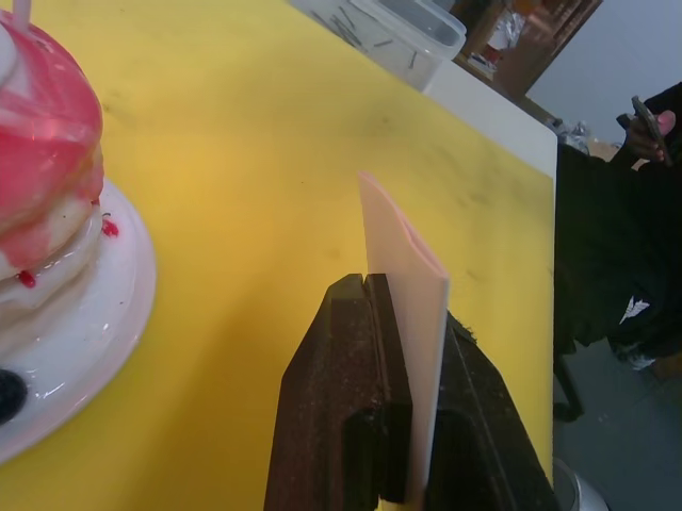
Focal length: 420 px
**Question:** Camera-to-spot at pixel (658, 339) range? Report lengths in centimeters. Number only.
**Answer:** 90.5

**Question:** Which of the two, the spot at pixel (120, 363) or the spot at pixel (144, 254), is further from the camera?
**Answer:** spot at pixel (144, 254)

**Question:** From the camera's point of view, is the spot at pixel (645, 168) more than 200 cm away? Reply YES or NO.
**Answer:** NO

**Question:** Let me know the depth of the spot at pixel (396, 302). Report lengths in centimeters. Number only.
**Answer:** 7.2

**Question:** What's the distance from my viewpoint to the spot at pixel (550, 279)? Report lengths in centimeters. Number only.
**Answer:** 24.8

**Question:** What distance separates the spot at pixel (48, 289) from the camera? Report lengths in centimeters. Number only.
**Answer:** 9.4

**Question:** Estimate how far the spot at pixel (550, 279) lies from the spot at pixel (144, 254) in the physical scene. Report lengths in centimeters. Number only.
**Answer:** 22.0

